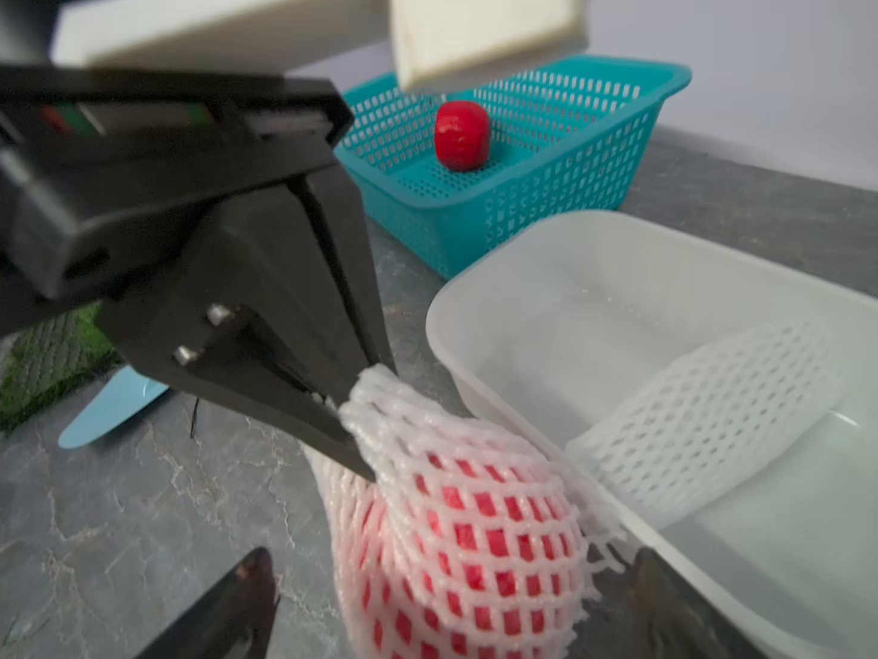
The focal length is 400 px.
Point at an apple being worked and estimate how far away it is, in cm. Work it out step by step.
Position in the image: (462, 140)
Edge pixels: (435, 134), (490, 138)
Size in pixels = √((490 − 435)² + (138 − 134)²) = 55 px
Actual size ≈ 6.3 cm
Distance = focal length × actual size / size in pixels = 400 × 6.3 / 55 = 45.8 cm
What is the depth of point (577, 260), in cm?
29.9
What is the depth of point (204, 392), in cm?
9.7
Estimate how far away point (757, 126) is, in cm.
40.1
